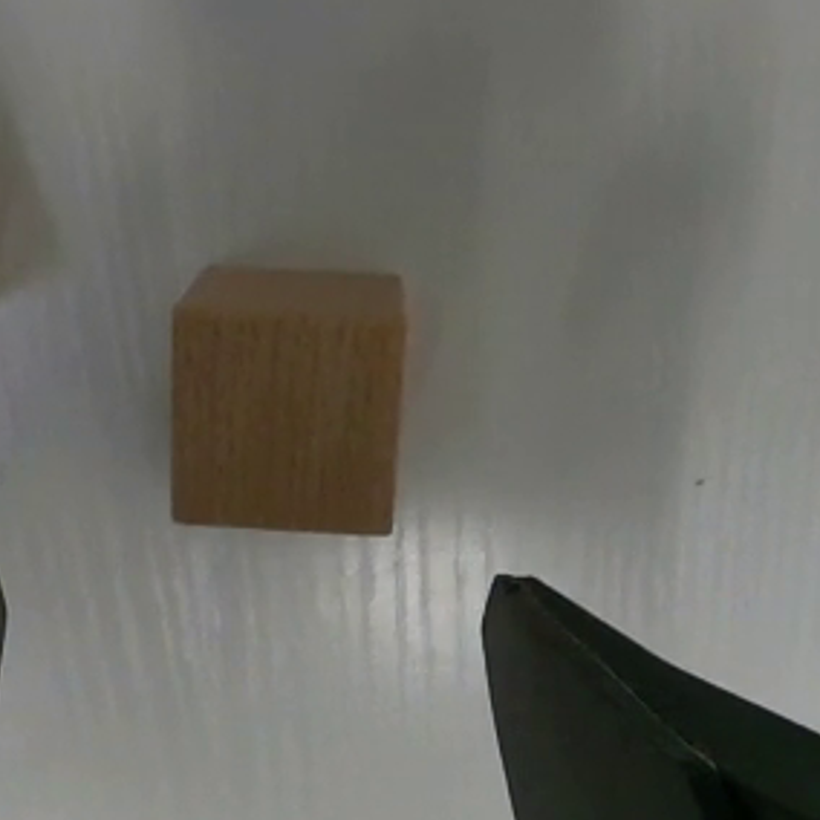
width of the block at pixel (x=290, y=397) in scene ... 29 millimeters
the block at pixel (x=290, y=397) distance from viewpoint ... 145 millimeters
